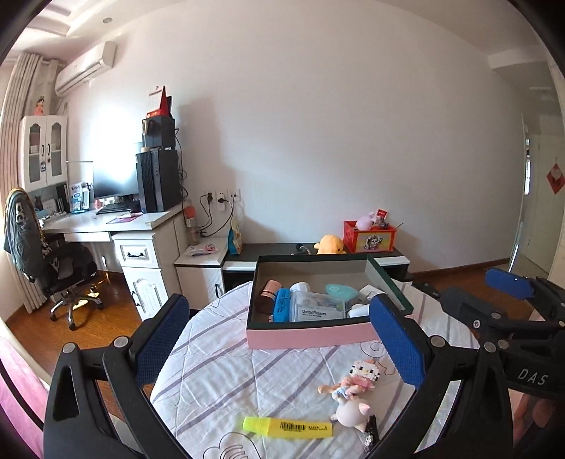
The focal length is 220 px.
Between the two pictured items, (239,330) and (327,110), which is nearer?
(239,330)

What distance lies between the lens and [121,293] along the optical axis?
1.500m

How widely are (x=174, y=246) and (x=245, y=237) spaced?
51.4 centimetres

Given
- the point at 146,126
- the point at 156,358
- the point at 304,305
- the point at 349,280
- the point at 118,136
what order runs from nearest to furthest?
the point at 156,358 < the point at 304,305 < the point at 349,280 < the point at 146,126 < the point at 118,136

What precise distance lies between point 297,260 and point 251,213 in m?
1.019

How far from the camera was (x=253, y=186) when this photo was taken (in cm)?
143.7

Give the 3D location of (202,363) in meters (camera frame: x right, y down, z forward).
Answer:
(-0.113, 0.198, 0.273)

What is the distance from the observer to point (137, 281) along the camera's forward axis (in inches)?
41.49

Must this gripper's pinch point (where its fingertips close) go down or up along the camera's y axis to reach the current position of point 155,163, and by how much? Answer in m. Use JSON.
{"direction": "up", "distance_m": 0.425}

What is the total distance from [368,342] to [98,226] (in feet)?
4.534

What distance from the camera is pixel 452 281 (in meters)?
1.560

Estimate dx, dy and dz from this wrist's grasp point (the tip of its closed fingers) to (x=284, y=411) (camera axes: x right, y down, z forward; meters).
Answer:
(0.009, 0.189, 0.074)

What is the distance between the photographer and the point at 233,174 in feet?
4.626

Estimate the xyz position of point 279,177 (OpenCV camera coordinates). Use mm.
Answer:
(10, -366, 1423)

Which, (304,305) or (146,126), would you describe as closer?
(304,305)

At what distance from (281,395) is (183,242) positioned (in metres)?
1.269

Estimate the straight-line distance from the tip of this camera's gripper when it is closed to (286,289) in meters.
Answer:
0.273

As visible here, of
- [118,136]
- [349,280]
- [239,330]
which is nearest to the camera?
[239,330]

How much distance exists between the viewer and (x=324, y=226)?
1531 mm

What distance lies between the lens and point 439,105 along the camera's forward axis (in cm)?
122.8

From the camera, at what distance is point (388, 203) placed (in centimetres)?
148.6

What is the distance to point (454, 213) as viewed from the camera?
4.958 ft

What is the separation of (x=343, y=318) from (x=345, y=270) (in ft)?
0.787

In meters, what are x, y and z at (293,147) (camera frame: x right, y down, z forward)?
(0.106, -0.563, 1.366)

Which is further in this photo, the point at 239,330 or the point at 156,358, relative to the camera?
the point at 239,330

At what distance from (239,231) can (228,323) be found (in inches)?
46.40

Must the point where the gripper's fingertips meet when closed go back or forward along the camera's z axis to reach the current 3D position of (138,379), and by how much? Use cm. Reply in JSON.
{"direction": "back", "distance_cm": 7.8}
